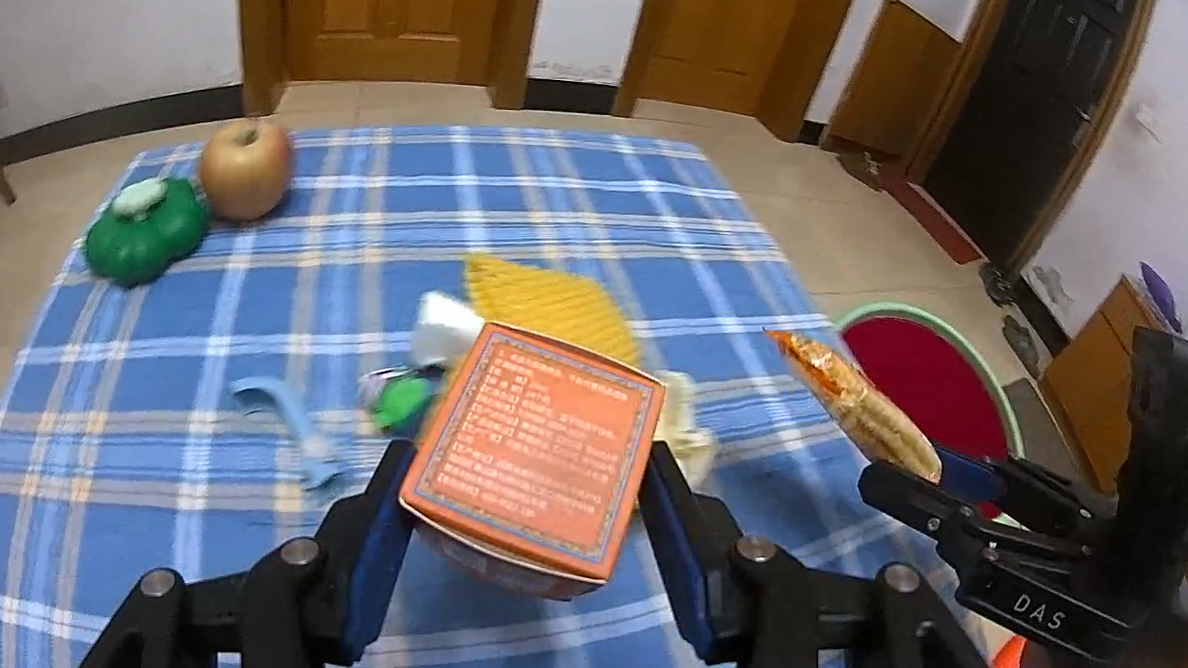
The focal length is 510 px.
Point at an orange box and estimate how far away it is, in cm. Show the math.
Position in the image: (524, 478)
Edges: (429, 428), (635, 499)
Size in the image = sqrt((635 - 429)**2 + (499 - 428)**2) = 218 px
Actual size ~ 4.4 cm
Distance from the camera = focal length * actual size / size in the image = 510 * 4.4 / 218 = 10.3 cm
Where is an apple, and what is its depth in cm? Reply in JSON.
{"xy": [246, 159], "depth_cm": 27.0}
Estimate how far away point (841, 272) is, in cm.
141.3
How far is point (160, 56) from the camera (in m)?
1.187
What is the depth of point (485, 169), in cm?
38.3
